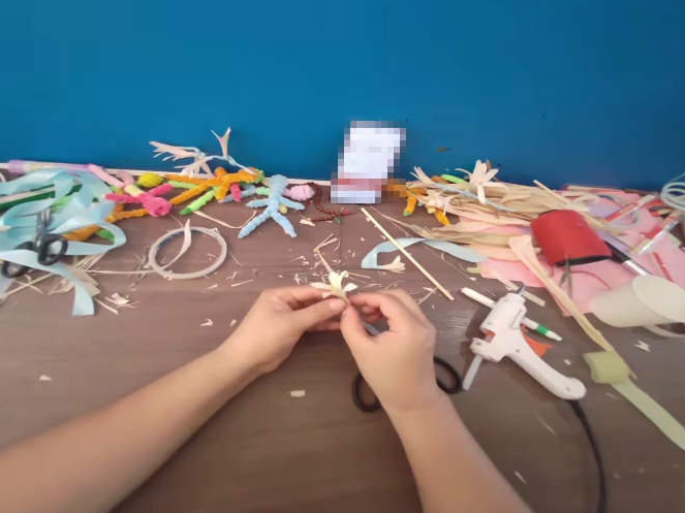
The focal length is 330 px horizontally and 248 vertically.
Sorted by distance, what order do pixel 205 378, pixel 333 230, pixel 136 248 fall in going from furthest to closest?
pixel 333 230 > pixel 136 248 > pixel 205 378

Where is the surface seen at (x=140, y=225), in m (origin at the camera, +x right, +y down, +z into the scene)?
(-0.254, -0.051, 0.398)

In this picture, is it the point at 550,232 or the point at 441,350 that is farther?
the point at 550,232

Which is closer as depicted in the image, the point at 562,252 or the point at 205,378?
the point at 205,378

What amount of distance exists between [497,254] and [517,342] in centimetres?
15.2

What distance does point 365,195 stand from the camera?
1.577 feet

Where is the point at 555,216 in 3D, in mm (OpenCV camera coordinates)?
(292, -76, 482)

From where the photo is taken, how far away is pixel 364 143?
40.4 centimetres

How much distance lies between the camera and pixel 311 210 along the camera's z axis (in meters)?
0.465

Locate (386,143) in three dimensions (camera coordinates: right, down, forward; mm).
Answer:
(57, -193, 409)

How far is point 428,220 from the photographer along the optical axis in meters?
0.509

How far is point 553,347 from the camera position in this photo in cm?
43.8

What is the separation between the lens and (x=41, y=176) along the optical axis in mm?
354

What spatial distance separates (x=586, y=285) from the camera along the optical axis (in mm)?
499

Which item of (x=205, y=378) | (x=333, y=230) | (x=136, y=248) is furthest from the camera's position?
(x=333, y=230)

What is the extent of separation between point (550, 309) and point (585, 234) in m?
0.135

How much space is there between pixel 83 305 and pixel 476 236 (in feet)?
1.581

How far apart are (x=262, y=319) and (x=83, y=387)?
16.9 cm

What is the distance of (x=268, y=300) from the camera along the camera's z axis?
315 millimetres

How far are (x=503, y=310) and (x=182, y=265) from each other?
14.57 inches

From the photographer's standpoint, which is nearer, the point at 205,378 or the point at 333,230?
the point at 205,378

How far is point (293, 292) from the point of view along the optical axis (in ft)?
1.070

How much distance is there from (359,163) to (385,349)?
28.3 centimetres
